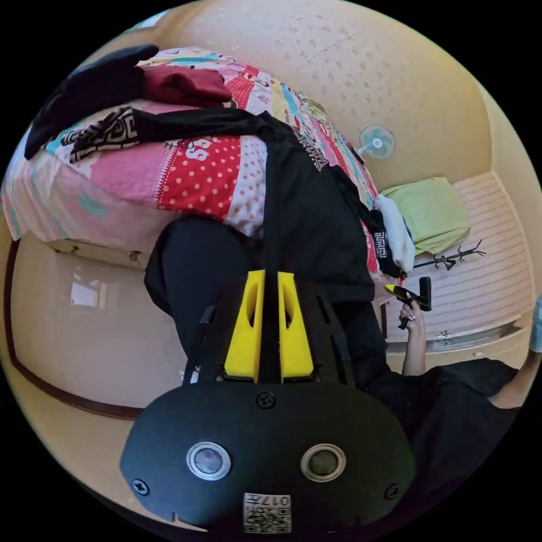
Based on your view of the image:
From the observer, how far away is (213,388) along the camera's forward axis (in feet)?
0.156

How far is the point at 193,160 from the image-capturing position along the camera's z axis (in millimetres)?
185

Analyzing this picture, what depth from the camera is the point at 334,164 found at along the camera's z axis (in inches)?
25.13

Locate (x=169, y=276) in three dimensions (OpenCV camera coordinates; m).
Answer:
(-0.157, 0.002, 0.209)

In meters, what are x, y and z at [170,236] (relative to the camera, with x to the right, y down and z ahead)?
(-0.166, -0.061, 0.217)

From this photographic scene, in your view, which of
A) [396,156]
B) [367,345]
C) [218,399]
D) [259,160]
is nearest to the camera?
[218,399]

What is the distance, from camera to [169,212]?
0.679ft

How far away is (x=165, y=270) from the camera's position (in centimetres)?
21.5

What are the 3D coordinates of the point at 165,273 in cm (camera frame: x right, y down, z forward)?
(-16.9, -0.2, 21.3)

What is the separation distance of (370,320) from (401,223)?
20.56 inches

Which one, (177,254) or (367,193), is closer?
(177,254)

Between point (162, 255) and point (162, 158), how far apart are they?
0.151 m

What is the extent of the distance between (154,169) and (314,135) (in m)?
0.849

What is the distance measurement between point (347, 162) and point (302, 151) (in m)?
0.665

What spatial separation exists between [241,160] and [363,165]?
5.805ft

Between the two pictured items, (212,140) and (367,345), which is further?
(367,345)

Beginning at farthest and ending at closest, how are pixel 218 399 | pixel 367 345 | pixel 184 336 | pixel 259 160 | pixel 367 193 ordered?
pixel 367 193, pixel 367 345, pixel 259 160, pixel 184 336, pixel 218 399

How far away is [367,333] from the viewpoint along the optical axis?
460mm

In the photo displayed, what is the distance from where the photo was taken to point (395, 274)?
66.1 cm

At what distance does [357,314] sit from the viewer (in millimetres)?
506

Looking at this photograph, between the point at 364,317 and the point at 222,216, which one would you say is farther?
the point at 364,317

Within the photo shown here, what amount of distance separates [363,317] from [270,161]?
1.781 feet

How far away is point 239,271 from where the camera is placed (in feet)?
0.748
